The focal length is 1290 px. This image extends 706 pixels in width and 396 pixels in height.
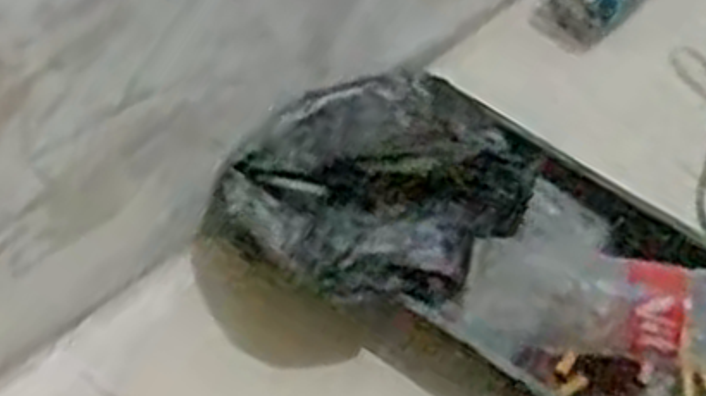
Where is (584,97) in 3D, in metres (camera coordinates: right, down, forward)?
(0.171, -0.074, 0.949)

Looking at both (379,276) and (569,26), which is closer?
(379,276)

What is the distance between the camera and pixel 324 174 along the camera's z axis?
2.596 feet

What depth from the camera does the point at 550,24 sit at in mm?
976

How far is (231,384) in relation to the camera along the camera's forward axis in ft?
2.75

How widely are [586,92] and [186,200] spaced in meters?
0.32

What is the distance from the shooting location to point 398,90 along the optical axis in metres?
0.86

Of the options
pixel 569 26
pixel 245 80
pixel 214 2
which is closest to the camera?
pixel 214 2

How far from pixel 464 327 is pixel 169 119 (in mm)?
216

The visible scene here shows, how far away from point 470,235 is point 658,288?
0.385ft

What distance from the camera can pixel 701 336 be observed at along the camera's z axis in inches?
30.85

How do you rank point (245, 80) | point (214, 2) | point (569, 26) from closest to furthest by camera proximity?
point (214, 2) → point (245, 80) → point (569, 26)

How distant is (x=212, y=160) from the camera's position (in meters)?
0.81

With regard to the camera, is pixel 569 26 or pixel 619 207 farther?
pixel 569 26

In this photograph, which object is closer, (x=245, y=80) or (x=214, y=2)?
(x=214, y=2)

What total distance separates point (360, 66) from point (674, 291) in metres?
0.30

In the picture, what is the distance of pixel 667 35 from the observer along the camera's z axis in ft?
3.24

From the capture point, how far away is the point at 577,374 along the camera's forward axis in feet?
2.72

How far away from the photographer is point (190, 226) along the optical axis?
2.724 feet

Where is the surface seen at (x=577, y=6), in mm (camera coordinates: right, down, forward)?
(170, -145, 972)

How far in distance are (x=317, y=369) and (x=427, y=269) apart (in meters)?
0.12

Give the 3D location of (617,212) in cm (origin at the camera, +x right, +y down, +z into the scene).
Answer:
(17.3, 1.0, 84.4)

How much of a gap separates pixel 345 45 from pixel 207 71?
0.20 meters
